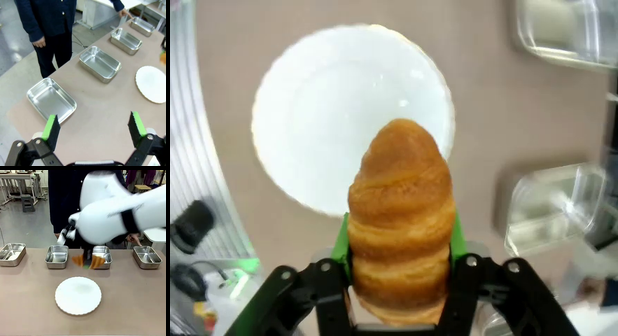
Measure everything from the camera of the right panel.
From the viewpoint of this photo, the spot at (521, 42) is 239 millimeters away.
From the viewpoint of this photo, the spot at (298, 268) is 360 millimeters away.
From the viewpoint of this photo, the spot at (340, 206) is 305 millimeters away.
